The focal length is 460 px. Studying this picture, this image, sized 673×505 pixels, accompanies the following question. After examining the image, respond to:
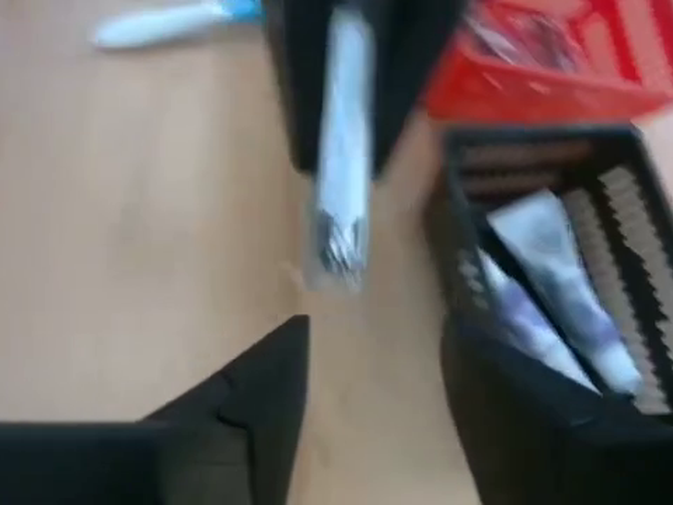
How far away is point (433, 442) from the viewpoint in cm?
19.6

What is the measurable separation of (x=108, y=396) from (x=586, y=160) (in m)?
0.24

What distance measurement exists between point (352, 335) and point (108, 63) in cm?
16.6

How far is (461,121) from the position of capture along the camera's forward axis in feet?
0.83

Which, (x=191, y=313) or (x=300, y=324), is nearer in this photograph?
(x=300, y=324)

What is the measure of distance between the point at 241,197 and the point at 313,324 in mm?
65

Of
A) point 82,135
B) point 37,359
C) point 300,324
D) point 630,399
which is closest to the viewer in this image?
point 300,324

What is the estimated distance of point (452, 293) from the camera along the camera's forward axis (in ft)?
0.67

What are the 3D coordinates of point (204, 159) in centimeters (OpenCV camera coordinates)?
(-6.0, -4.2, 20.7)

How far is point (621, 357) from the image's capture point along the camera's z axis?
8.26 inches

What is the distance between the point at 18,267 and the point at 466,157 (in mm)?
185

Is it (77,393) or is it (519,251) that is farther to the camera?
(519,251)

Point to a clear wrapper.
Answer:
[344,167]

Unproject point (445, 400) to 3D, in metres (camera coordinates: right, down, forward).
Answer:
(0.049, 0.066, 0.203)

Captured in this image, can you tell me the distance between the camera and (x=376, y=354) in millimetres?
201

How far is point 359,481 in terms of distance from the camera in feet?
0.60

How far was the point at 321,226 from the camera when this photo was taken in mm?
111

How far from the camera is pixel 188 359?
0.587ft
